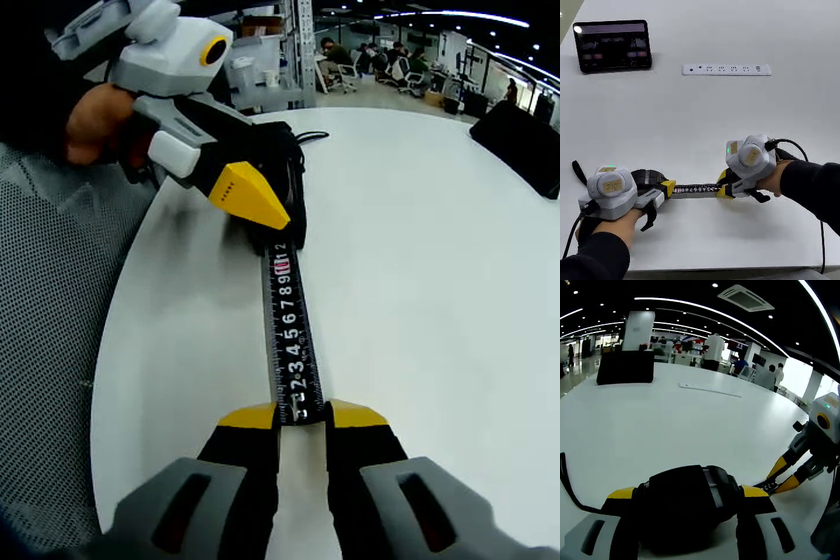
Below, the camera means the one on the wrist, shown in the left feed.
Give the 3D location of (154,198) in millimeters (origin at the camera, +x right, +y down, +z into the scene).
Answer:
(-172, -112, 294)

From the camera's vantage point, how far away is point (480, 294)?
0.146 meters

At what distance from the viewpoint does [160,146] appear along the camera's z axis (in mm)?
124

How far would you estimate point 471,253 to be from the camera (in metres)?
0.169

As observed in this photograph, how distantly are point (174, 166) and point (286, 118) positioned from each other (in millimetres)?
372

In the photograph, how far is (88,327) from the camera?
0.178 meters

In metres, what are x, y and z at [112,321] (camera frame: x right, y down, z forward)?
(-0.143, 0.034, 0.174)

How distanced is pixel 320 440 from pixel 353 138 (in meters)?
0.375

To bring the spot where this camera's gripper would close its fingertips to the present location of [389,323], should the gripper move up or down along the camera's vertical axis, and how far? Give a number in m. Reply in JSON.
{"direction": "up", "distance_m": 0.037}

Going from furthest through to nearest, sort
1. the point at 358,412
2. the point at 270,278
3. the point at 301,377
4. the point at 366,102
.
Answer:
the point at 366,102, the point at 270,278, the point at 301,377, the point at 358,412

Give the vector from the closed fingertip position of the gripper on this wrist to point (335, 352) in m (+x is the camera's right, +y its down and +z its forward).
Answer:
(0.021, -0.022, 0.017)

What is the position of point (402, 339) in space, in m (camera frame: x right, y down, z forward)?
(0.077, 0.037, 0.138)

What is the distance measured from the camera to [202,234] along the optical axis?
8.61 inches

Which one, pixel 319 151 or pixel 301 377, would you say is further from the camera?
pixel 319 151

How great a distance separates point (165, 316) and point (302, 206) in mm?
128

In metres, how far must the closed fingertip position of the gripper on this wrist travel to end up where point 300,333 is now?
0.037

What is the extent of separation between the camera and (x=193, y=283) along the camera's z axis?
18.6 centimetres

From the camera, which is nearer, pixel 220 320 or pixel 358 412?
pixel 358 412

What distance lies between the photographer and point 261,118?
41.9 centimetres

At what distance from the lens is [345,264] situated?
0.178m

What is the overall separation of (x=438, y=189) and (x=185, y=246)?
0.901 feet

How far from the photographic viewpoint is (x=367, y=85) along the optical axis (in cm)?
346.0

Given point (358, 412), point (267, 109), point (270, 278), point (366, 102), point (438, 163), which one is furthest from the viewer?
point (366, 102)

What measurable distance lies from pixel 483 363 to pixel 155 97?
0.961 ft

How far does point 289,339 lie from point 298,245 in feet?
0.256

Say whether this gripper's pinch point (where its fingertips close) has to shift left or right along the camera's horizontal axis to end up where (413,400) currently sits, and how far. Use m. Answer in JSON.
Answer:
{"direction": "right", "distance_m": 0.064}

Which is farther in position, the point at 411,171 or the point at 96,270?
the point at 411,171
